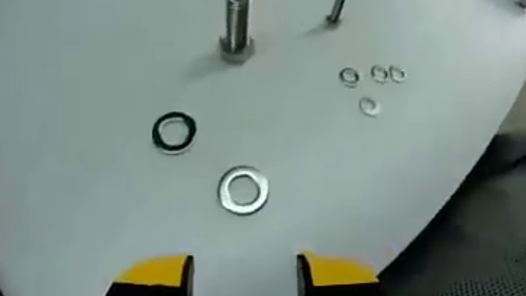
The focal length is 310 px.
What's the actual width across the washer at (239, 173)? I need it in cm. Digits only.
3.6
